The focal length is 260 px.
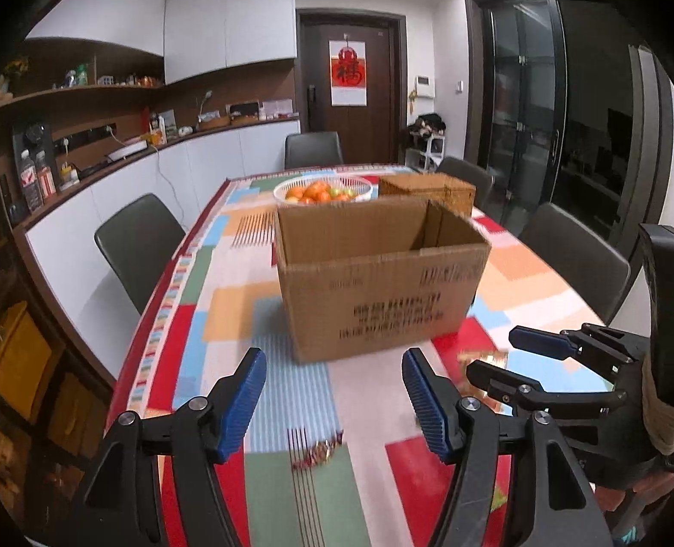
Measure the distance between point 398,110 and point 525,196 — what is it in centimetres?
140.8

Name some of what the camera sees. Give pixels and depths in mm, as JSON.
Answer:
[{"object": "wicker box", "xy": [426, 188], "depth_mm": 604}, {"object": "small red-gold wrapped candy", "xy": [317, 452], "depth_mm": 210}, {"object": "open cardboard box", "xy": [380, 277], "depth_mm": 249}]

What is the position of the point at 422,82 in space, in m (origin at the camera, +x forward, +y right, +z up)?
(1.864, 0.781, 1.768)

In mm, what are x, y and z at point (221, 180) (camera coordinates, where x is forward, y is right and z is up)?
(1847, -909, 746)

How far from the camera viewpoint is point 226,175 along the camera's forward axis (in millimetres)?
1837

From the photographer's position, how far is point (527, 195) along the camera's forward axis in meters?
1.343

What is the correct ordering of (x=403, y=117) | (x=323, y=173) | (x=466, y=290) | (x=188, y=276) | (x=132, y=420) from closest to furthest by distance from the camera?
1. (x=132, y=420)
2. (x=466, y=290)
3. (x=188, y=276)
4. (x=323, y=173)
5. (x=403, y=117)

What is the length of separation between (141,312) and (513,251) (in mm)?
1039

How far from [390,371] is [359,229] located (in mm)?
201

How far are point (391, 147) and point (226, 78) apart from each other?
1.683 metres

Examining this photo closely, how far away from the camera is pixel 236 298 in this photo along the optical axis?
0.424m

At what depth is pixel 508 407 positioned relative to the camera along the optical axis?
9.45 inches

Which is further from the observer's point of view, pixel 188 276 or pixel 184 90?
pixel 184 90

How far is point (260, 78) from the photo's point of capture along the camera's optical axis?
5.464 ft

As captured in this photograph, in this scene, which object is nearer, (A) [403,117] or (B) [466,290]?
(B) [466,290]

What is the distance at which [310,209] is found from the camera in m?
0.345

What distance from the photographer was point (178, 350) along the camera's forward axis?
1.072 feet

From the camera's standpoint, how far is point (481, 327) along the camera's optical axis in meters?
0.356
